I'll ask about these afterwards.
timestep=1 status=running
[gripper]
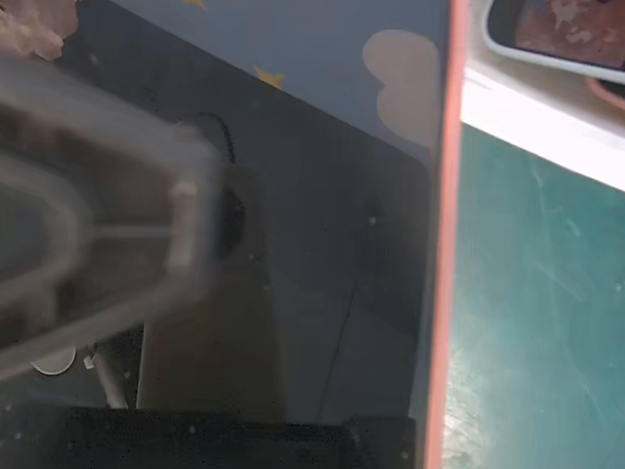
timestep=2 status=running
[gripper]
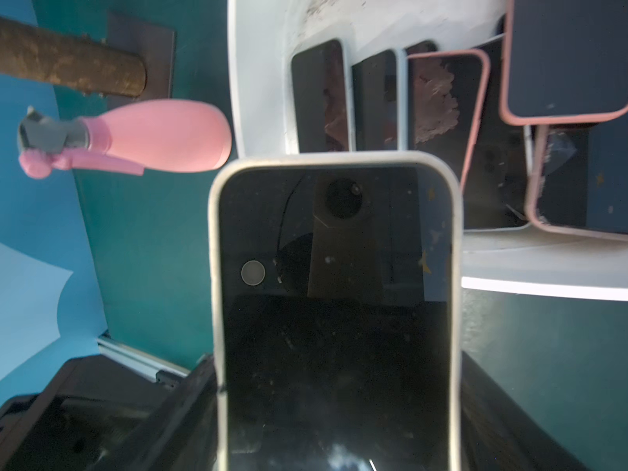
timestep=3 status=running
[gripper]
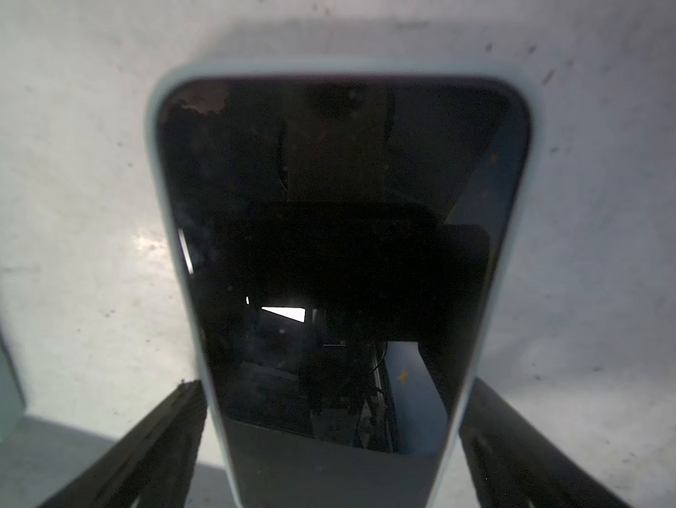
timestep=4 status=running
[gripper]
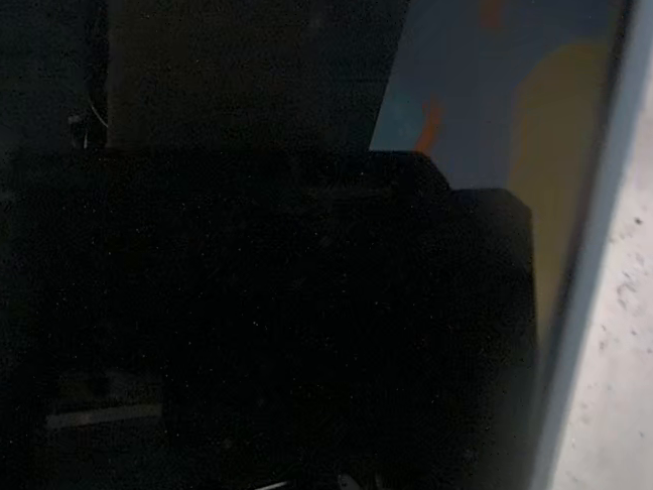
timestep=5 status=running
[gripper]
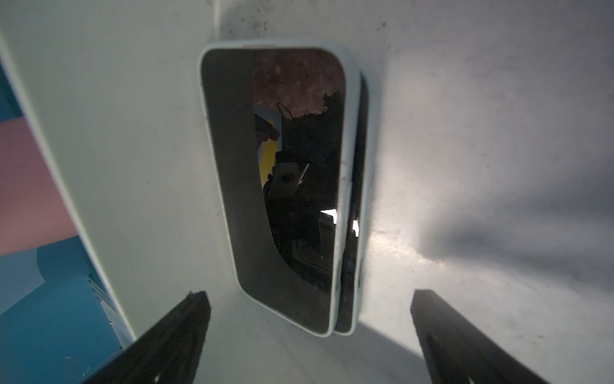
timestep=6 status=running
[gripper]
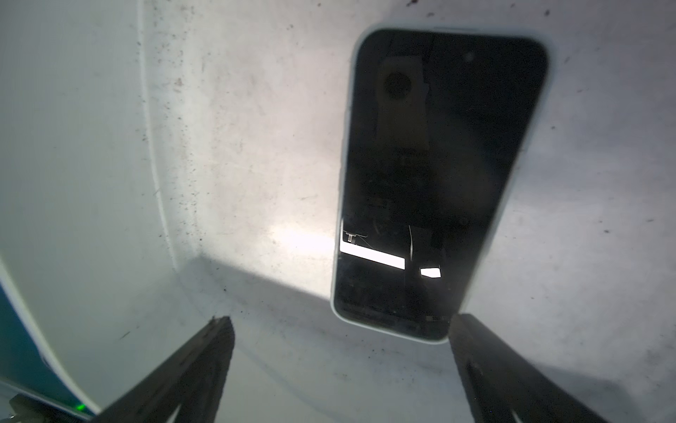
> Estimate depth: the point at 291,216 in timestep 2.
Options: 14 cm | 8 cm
8 cm
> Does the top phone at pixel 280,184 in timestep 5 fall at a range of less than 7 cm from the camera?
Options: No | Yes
No
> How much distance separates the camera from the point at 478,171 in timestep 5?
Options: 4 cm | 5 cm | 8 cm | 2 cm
8 cm
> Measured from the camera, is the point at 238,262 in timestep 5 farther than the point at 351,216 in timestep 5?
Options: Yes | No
Yes
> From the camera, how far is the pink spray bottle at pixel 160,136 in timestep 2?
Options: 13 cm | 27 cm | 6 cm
27 cm
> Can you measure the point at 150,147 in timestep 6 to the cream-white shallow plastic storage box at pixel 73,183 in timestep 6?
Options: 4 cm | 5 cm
4 cm
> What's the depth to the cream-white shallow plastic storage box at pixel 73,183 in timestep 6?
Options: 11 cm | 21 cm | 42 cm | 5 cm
11 cm
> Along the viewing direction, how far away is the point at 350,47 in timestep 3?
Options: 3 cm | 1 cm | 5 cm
5 cm
